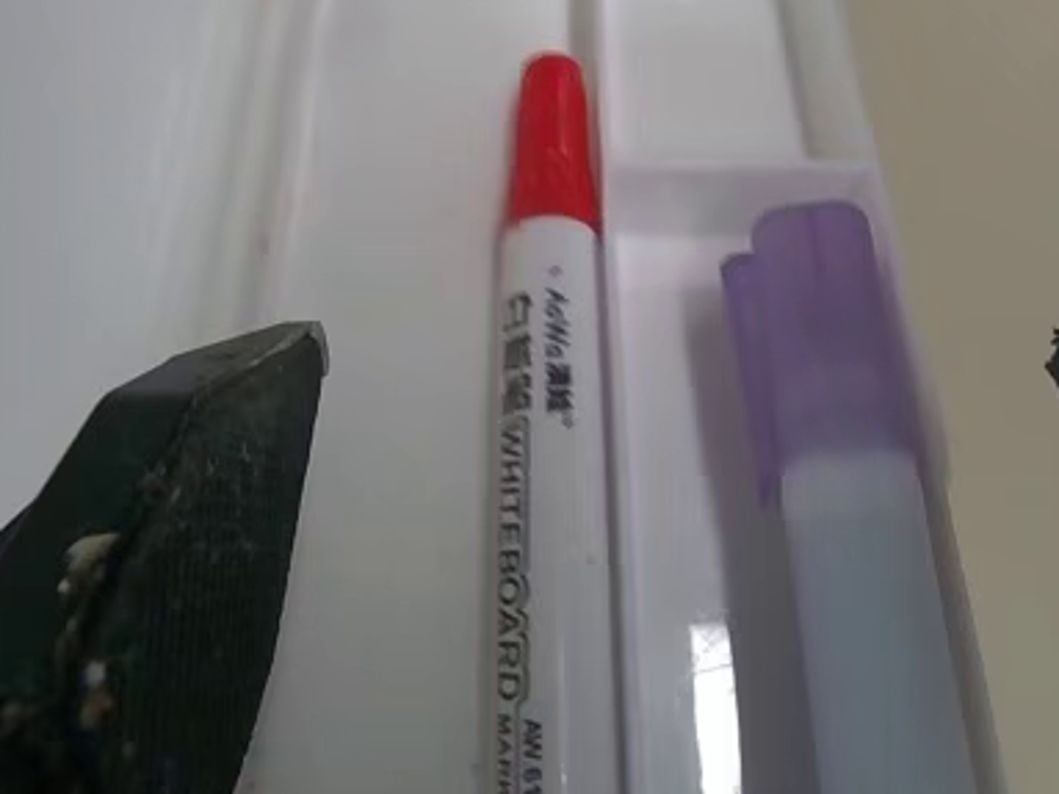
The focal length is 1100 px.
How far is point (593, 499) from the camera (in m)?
0.130
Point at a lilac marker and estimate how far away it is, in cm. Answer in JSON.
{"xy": [847, 532], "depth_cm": 11.7}
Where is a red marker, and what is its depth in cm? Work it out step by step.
Pixel: (546, 493)
Edge pixels: (490, 486), (606, 486)
Size in pixels = 606 - 490 = 116 px
Physical size: about 1.4 cm
Depth = focal length * physical size / size in pixels = 1100 * 1.4 / 116 = 13.3 cm
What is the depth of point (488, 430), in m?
0.145
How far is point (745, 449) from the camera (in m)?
0.146
